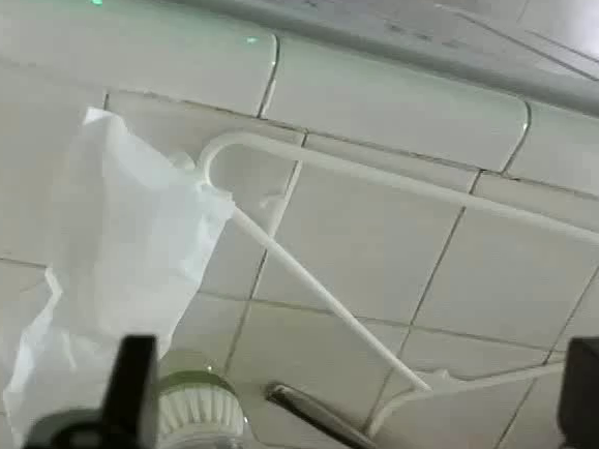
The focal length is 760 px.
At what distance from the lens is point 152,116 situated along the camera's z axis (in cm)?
40.5

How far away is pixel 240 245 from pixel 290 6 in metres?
0.141

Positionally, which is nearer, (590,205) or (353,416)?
(590,205)

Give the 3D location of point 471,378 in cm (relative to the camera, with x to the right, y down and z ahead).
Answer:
(11.9, 10.8, 53.8)

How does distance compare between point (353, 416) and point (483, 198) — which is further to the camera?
point (353, 416)

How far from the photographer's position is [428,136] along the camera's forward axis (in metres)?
0.448

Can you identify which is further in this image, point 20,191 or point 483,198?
point 483,198

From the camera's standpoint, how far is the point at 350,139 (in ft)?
1.438

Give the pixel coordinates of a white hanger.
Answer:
(477, 205)

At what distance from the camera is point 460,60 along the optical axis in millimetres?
465

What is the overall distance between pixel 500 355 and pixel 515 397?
44 millimetres

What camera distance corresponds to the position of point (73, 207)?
0.407 meters

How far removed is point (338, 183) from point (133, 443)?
1.130 feet

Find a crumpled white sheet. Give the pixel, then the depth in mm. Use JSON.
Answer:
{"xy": [136, 235], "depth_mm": 405}

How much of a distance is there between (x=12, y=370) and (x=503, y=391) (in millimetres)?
340

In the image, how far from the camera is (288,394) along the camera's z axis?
0.504 m

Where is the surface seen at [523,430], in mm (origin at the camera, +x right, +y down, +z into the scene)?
(165, 154, 573)

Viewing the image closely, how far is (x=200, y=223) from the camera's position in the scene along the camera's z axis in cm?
38.9

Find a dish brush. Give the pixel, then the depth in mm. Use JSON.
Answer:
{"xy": [200, 411], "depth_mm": 423}

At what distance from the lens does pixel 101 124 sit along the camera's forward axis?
39.7 centimetres
